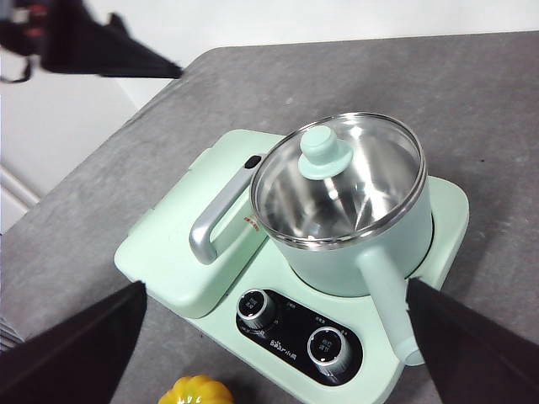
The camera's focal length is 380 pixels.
Q1. How much more must the gripper move forward for its fingers to be level with the steamer near [354, 262]? Tell me briefly.
A1. Around 16.4 cm to go.

Q2. am i left of the pumpkin near [195, 391]
Yes or no?
A2. no

Q3. Left or right of the gripper: the steamer near [354, 262]? Tell me briefly.
A3. Should be right.

Q4. How far above or below the gripper's pointing line is the pumpkin near [195, 391] in the wrist camera image? Tell me briefly.
A4. 22.7 cm down.

Q5. Determine the axial distance between the fingertips and the pumpkin near [195, 391]. Tell me briefly.
A5. 16.7 cm forward.

